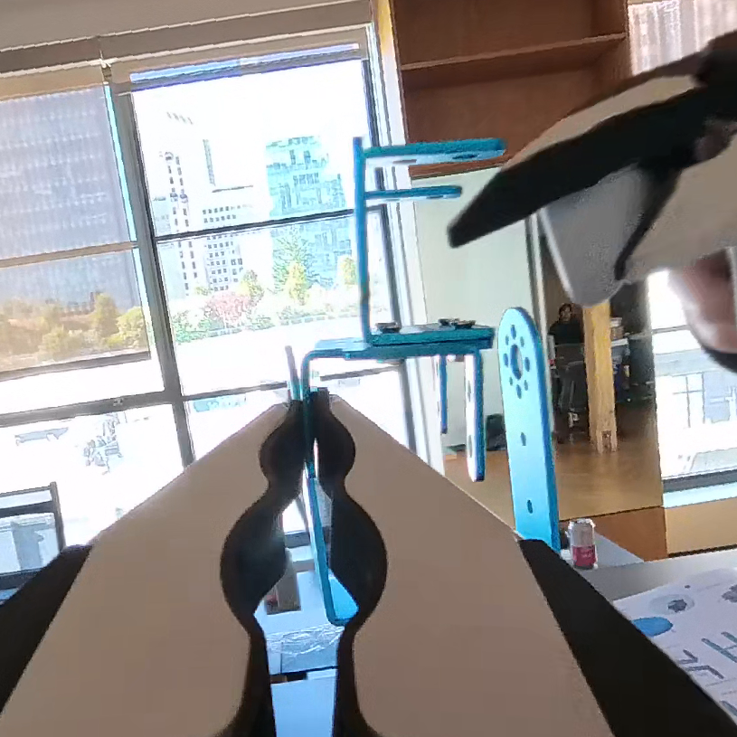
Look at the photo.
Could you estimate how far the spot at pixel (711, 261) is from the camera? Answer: It's about 0.8 ft away.
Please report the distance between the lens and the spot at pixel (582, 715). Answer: About 0.2 ft from the camera.
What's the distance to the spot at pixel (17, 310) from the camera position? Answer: Looks like 11.8 ft.
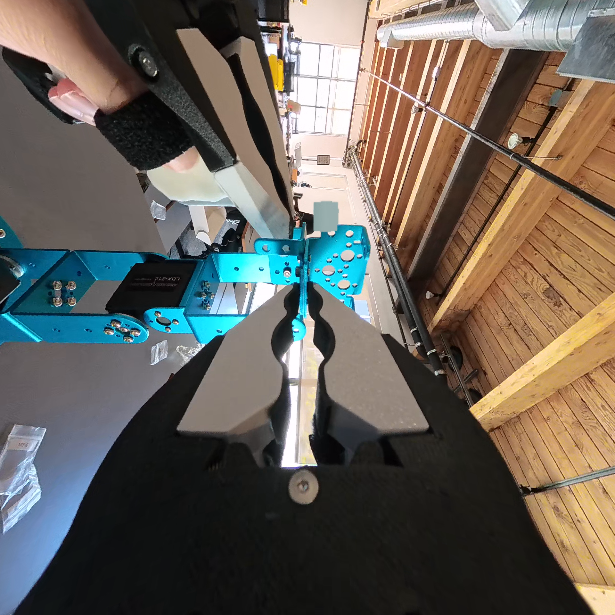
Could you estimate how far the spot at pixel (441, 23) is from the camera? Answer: It's about 9.9 ft away.
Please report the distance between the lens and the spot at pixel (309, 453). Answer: About 11.0 ft from the camera.
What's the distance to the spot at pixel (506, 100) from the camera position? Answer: Looks like 8.3 ft.
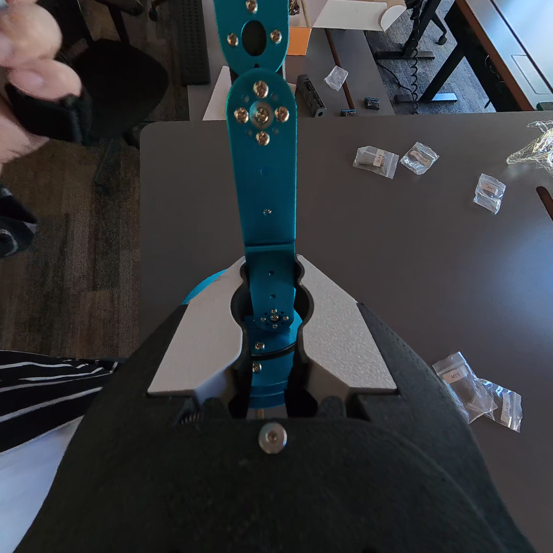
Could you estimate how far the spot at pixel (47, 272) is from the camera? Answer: It's about 4.1 ft away.
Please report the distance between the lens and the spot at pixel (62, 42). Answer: About 3.5 ft from the camera.
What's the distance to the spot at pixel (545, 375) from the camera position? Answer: Looks like 0.9 ft.
